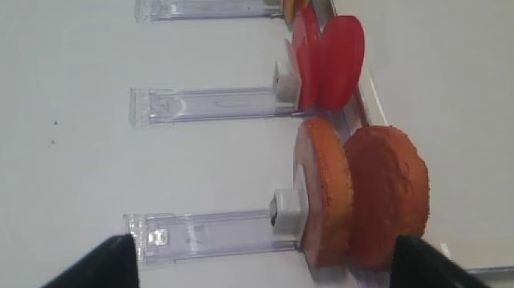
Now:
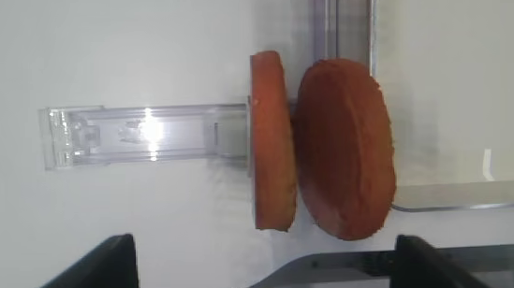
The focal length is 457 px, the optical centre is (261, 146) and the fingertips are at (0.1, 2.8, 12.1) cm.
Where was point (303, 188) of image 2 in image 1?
[351, 245]
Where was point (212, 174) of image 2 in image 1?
[269, 261]
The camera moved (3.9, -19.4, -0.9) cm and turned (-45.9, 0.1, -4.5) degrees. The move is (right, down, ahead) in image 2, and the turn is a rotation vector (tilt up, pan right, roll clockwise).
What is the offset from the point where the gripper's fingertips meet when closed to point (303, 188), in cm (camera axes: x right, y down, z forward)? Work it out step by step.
Same point in image 1: (351, 245)
Lens distortion: small
With the camera's turn undone = (351, 245) rotated by (45.9, -0.1, 4.5) degrees = (372, -149)
Parallax in y = -149 - 188 = -337 px
Pixels from centre = -149 - 146 = -295 px
Depth = (focal length · move down - pixels from centre · move ahead) / parallax = (457 · (-19.4) - (-295) · (-0.9)) / (-337) = (-8865.8 - 265.5) / (-337) = -9131.3 / (-337) = 27.1 cm
Right of the camera = (x - centre x) · depth / focal length = (303 - 261) · 27.1 / 457 = 2.5 cm
Down from the camera = (y - centre y) · depth / focal length = (188 - 146) · 27.1 / 457 = 2.5 cm
From the fingertips = (right, down, depth) - fingertips = (2.5, 2.5, 27.1) - (0.1, 2.8, 12.1) = (2.4, -0.3, 15.0) cm
Between the fingers? no
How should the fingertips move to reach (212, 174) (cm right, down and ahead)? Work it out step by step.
Same point in image 1: (269, 261)
Lens distortion: small
With the camera's turn undone = (269, 261) rotated by (45.9, -0.1, 4.5) degrees = (275, -136)
Parallax in y = -136 - 174 = -310 px
Pixels from centre = -136 - 146 = -282 px
Depth = (focal length · move down - pixels from centre · move ahead) / parallax = (457 · (-19.4) - (-282) · (-0.9)) / (-310) = (-8865.8 - 253.8) / (-310) = -9119.6 / (-310) = 29.4 cm
Right of the camera = (x - centre x) · depth / focal length = (212 - 261) · 29.4 / 457 = -3.2 cm
Down from the camera = (y - centre y) · depth / focal length = (174 - 146) · 29.4 / 457 = 1.8 cm
From the fingertips = (right, down, depth) - fingertips = (-3.2, 1.8, 29.4) - (0.1, 2.8, 12.1) = (-3.3, -1.0, 17.3) cm
Between the fingers? no
